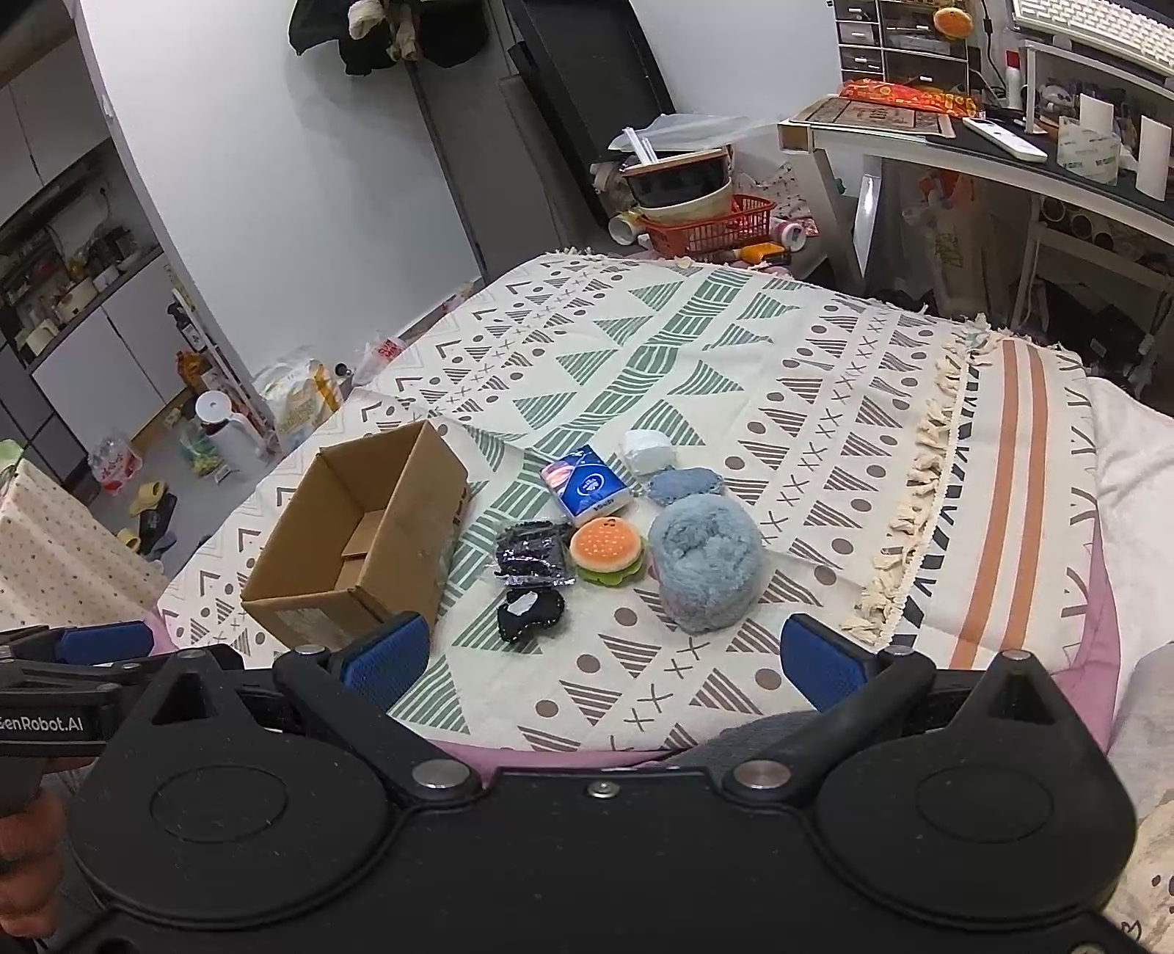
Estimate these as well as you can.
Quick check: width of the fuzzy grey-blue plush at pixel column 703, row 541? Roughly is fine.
7 centimeters.
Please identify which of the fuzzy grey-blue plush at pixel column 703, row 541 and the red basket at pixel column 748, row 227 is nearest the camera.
The fuzzy grey-blue plush.
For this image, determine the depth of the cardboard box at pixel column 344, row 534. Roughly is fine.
54 centimeters.
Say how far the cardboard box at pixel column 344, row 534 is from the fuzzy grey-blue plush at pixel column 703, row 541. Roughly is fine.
39 centimeters.
